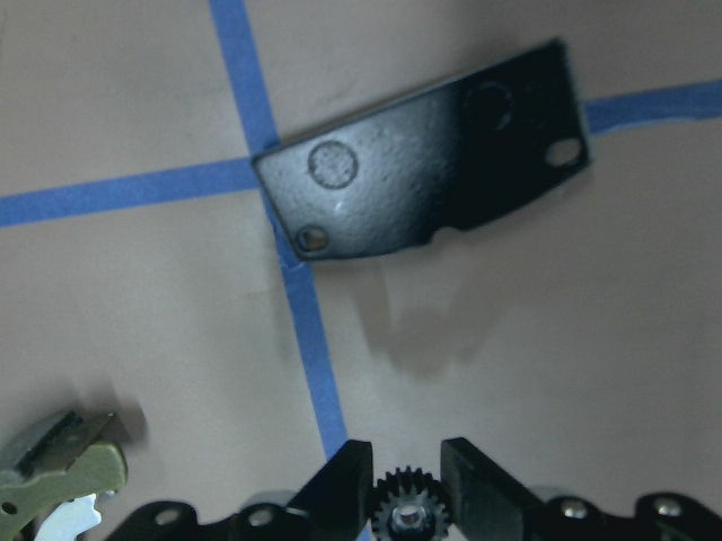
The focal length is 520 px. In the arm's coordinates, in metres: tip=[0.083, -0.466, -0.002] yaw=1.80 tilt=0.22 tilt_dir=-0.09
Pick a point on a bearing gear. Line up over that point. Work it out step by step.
Bearing gear: pixel (410, 498)
Spot straight below the gripper: (404, 460)
Offset right in the image ≈ 0.001 m
Offset up in the image ≈ 0.009 m, ignoring height (the point only appears below the landing spot because of the viewpoint)
Image right, in the arm's axes = (cos(yaw), sin(yaw)) = (cos(1.80), sin(1.80)) = (-0.227, 0.974)
Image up, in the arm's axes = (-sin(yaw), cos(yaw)) = (-0.974, -0.227)
Move = offset right × image right + offset up × image up = 0.001 × (-0.227, 0.974) + 0.009 × (-0.974, -0.227) = (-0.009, -0.001) m
Goal = tip + move = (0.083, -0.466) + (-0.009, -0.001) = (0.074, -0.467) m
Length of the move = √((-0.009)² + (-0.001)²) = 0.009 m
Lined up before the move (within 0.02 m)? 0.009 < 0.02, so yes
